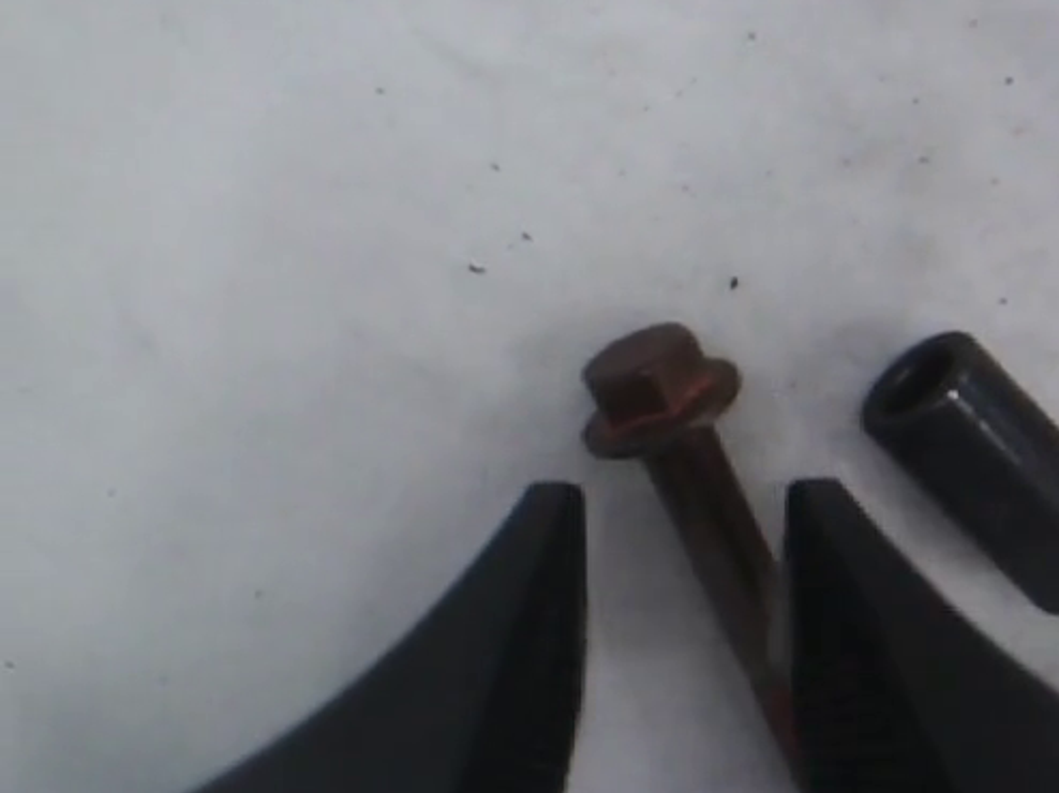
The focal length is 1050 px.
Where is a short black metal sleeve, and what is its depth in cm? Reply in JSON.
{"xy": [946, 410], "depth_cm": 12.3}
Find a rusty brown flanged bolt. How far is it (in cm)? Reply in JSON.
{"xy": [654, 386], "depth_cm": 12.1}
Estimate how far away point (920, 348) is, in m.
0.135
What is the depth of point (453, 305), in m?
0.132
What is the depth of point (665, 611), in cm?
14.1
